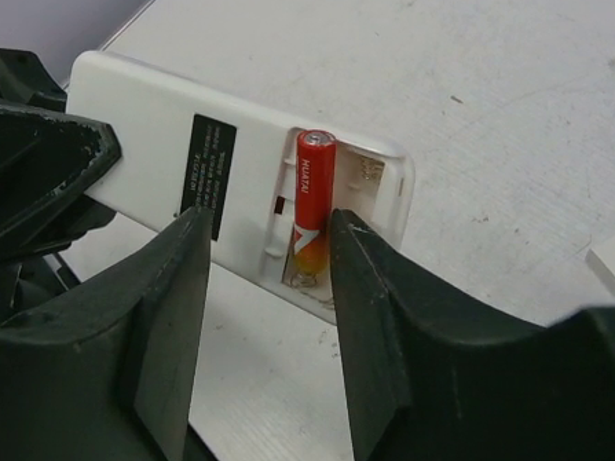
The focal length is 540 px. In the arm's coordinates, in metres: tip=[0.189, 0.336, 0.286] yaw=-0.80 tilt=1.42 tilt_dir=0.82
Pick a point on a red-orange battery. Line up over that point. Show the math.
Red-orange battery: pixel (317, 145)
Going straight down, the gripper lands at: (279, 234)
Gap right in the picture: about 0.018 m
Gap up in the picture: about 0.013 m
Picture right, in the arm's axes = (cos(yaw), sin(yaw)) = (cos(-0.80), sin(-0.80)) = (0.697, -0.717)
Picture up, in the arm's axes = (-sin(yaw), cos(yaw)) = (0.717, 0.697)
Move = gap right * picture right + gap up * picture up = 0.018 * (0.697, -0.717) + 0.013 * (0.717, 0.697) = (0.022, -0.004) m
Target = tip + move = (0.189, 0.336) + (0.022, -0.004) = (0.211, 0.332) m
Distance to move = sqrt(0.022^2 + (-0.004)^2) = 0.022 m
Lined up to begin with (within 0.02 m)? 0.022 >= 0.02, so no
